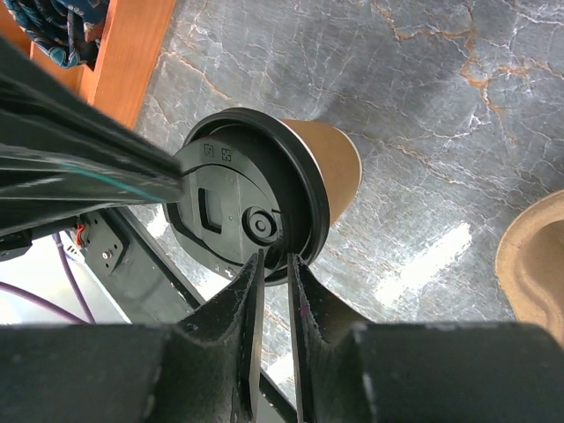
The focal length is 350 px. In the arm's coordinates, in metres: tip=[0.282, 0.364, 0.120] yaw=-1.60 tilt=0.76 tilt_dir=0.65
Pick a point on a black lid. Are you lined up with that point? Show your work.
Black lid: pixel (256, 194)
Where the gripper would land if lowered vertically: (275, 260)
Error right in the image ≈ -0.007 m
Error up in the image ≈ 0.029 m
Image right, in the arm's axes = (cos(yaw), sin(yaw)) = (cos(-1.60), sin(-1.60)) = (-0.029, -1.000)
Image up, in the arm's axes = (-sin(yaw), cos(yaw)) = (1.000, -0.029)
Move = error right × image right + error up × image up = -0.007 × (-0.029, -1.000) + 0.029 × (1.000, -0.029) = (0.029, 0.006) m
Goal = tip + move = (0.282, 0.364) + (0.029, 0.006) = (0.311, 0.370) m
Distance to move = √(0.029² + 0.006²) = 0.030 m
Lined up (within 0.02 m)? 0.030 ≥ 0.02, so no
